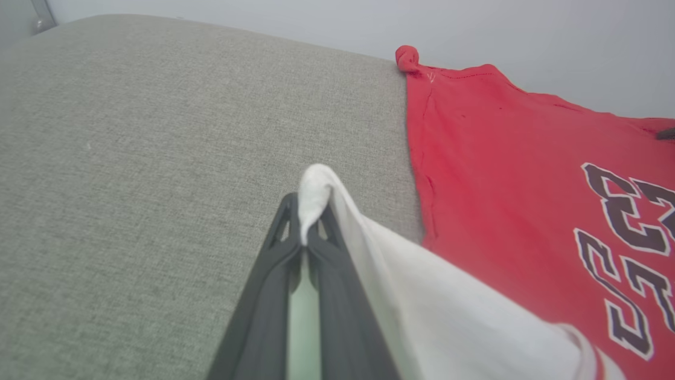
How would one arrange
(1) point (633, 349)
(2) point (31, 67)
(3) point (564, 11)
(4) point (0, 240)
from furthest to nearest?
(3) point (564, 11) → (2) point (31, 67) → (1) point (633, 349) → (4) point (0, 240)

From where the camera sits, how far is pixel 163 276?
0.426 ft

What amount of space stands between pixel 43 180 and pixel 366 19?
1.581 ft

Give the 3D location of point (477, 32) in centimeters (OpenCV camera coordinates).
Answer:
(22.8, -25.7, 48.1)

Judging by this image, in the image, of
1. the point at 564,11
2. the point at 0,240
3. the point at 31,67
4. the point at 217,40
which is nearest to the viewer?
the point at 0,240

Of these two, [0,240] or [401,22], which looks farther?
[401,22]

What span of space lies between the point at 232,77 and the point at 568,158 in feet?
0.970

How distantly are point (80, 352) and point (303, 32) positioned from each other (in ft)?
1.716

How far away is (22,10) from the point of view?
463 millimetres

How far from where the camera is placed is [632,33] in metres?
0.460

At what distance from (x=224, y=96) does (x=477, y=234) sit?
204 millimetres

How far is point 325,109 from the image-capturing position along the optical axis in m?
0.237

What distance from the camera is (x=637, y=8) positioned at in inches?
17.10

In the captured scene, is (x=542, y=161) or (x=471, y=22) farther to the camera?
(x=471, y=22)

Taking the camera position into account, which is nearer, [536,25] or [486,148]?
[486,148]

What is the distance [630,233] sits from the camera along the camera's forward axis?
0.205m

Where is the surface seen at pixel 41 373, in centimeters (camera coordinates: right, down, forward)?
(-11.1, 7.0, 10.0)

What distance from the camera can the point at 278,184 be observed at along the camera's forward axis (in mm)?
174

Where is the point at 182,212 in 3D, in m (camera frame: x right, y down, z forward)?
(-0.082, 0.012, 0.151)

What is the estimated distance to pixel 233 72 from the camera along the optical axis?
0.257 metres

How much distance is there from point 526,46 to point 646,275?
1.444 ft

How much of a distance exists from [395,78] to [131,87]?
0.801ft

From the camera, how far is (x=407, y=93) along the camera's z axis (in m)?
0.281
